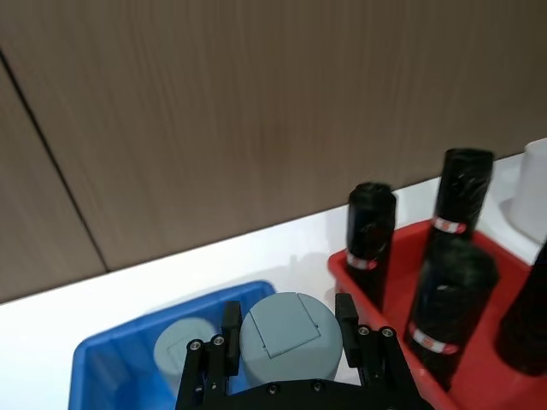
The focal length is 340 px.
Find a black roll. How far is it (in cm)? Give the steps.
Pixel: (373, 202)
Endpoints: (347, 244), (391, 247)
Span in pixels = √((391 − 347)² + (247 − 244)²) = 44 px
True span ≈ 3.9 cm
Depth = focal length × true span / span in pixels = 340 × 3.9 / 44 = 30.1 cm
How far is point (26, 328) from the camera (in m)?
0.380
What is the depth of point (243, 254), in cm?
46.8
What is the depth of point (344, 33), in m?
0.410
